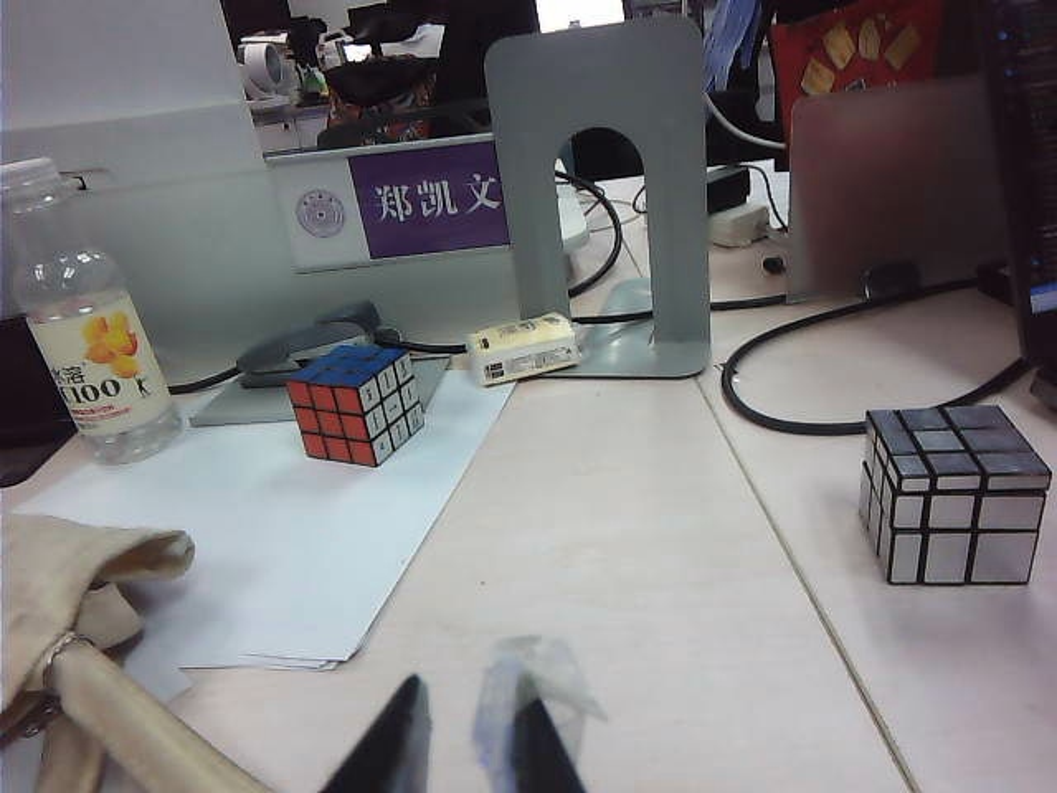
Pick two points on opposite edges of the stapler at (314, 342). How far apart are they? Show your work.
Physical size ≈ 12.4 cm
Endpoints: (242, 378), (377, 313)
Size in pixels = √((377 − 242)² + (378 − 313)²) = 150 px
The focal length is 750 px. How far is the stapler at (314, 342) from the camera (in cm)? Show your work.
Depth = focal length × physical size ÷ size in pixels = 750 × 12.4 ÷ 150 = 62.0 cm
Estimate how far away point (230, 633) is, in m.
0.355
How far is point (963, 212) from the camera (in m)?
0.609
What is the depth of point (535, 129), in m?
0.540
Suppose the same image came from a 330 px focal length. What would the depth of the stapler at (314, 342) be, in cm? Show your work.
Depth = focal length × physical size ÷ size in pixels = 330 × 12.4 ÷ 150 = 27.3 cm
